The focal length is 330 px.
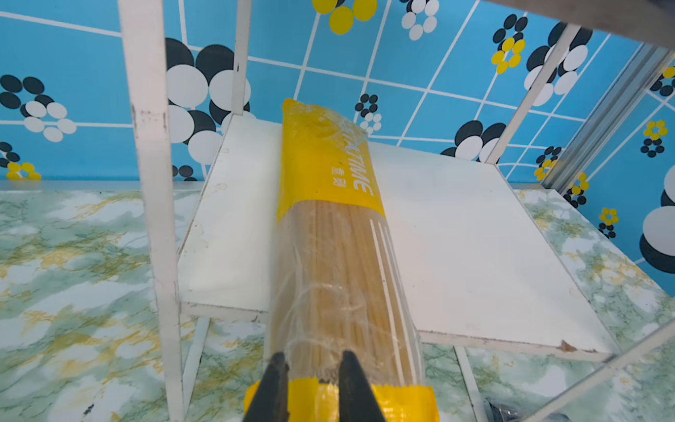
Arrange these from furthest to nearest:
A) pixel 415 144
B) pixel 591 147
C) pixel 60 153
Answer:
1. pixel 591 147
2. pixel 415 144
3. pixel 60 153

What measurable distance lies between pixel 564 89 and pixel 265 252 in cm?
64.3

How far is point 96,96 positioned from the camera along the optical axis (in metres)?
0.382

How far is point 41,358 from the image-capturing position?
11.02 inches

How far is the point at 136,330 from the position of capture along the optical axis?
31.7 centimetres

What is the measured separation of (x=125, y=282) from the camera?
34.5cm

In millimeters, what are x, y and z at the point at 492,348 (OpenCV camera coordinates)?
(95, 78, 223)

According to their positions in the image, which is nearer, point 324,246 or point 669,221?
point 324,246

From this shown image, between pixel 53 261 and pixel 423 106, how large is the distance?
53.8cm

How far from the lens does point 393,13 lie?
1.414ft

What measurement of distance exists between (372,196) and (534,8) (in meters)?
0.144

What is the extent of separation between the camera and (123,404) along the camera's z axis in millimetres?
277

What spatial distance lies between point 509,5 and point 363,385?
10.3 cm

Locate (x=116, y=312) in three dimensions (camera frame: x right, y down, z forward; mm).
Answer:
(-220, 93, 322)

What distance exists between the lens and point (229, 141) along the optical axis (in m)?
0.289

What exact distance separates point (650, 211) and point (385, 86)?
528mm

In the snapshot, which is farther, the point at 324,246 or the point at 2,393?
the point at 2,393

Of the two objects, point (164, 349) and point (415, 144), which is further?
point (415, 144)

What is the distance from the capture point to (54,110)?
377mm

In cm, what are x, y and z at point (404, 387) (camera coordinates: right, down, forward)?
(2.6, 6.5, 14.1)

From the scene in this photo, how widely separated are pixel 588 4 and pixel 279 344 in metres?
0.162

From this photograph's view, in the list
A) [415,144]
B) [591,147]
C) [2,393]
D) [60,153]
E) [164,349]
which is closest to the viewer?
[164,349]

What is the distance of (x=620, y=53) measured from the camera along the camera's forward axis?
1.942 ft
